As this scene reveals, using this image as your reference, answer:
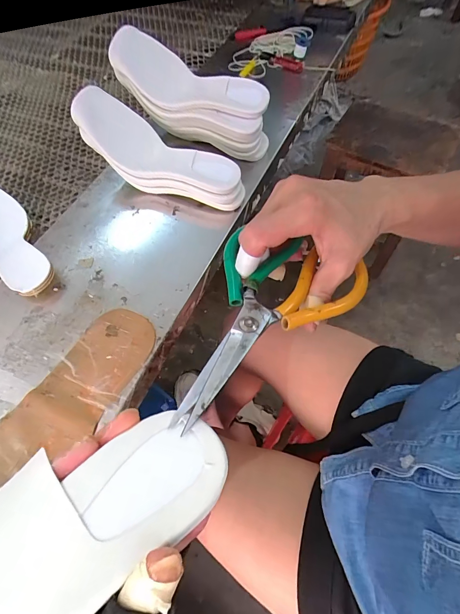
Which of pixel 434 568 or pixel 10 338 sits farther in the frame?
pixel 10 338

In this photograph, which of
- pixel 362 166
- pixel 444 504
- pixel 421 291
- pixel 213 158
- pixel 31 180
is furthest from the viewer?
pixel 421 291

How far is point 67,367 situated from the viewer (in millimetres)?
348

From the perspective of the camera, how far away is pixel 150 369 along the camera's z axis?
355mm

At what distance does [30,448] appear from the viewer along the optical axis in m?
0.314

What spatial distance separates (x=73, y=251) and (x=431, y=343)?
1.115 metres

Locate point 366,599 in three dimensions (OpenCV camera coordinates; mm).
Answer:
(128, 273, 302)

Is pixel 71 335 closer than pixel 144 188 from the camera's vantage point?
Yes

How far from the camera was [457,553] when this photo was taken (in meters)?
0.168

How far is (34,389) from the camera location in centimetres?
33.9

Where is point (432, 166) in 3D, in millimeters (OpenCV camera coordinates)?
(512, -355, 817)

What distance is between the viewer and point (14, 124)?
1.982 ft

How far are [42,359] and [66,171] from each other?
1.116ft

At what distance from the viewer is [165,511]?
13.6 centimetres

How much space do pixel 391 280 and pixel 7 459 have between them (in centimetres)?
120.0

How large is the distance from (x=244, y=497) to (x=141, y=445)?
303mm

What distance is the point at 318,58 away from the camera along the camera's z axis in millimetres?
645

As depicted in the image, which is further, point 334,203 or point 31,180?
point 31,180

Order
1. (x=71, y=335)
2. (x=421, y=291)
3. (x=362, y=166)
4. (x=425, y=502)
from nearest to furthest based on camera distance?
(x=425, y=502) → (x=71, y=335) → (x=362, y=166) → (x=421, y=291)

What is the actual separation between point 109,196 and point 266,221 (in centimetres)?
34.7

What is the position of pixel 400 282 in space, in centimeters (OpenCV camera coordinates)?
(61.8, -8.8, 117.2)

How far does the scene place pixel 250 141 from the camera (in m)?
0.439

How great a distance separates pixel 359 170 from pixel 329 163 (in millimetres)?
85
